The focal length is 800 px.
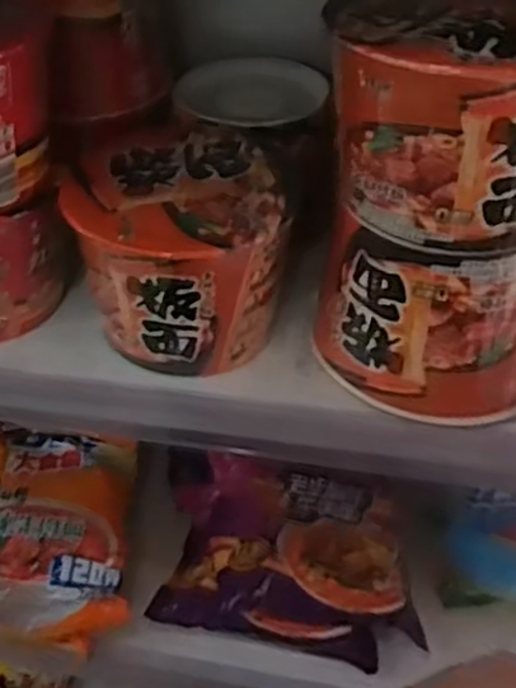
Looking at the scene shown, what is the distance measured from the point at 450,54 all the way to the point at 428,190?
6.9 centimetres

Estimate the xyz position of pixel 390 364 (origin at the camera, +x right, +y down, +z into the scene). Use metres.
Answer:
(0.072, 0.008, 0.479)

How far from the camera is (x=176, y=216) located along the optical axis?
45.4 centimetres

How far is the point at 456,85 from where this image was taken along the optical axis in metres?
0.36

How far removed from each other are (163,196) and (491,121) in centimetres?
19.2

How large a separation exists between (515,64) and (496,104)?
19mm

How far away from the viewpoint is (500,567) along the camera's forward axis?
0.73 metres

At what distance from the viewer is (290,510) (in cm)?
71.2

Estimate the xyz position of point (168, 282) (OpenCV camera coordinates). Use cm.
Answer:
(-5.1, -3.5, 45.4)

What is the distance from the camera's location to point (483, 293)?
0.44 meters

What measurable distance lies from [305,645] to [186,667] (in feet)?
0.31

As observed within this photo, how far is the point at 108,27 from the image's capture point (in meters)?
0.52

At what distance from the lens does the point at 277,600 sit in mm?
675

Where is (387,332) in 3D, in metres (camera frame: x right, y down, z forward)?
(0.070, -0.009, 0.468)

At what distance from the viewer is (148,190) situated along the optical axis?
1.564 ft

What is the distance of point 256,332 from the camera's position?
50.6cm
